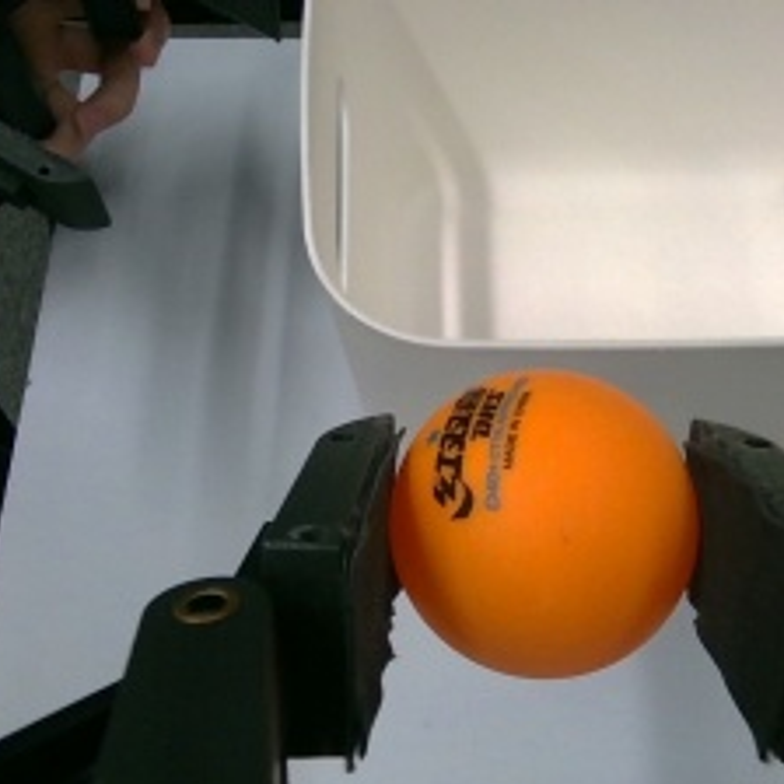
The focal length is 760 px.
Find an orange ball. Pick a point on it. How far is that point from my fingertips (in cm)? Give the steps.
Where the fingertips would meet: pixel (524, 464), depth ~ 11.2 cm
Orange ball: pixel (544, 502), depth ~ 8.1 cm
Ahead = object depth - fingertip depth = 8.1 - 11.2 = -3.1 cm
Right of the fingertips ~ 0.0 cm
Down from the fingertips ~ 0.2 cm
Straight-line distance = sqrt(ahead**2 + right**2 + down**2) = sqrt((-3.1)**2 + 0.0**2 + 0.2**2) = 3.1 cm
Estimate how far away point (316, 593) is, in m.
0.072
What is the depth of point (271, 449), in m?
0.323
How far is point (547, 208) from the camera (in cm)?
37.4
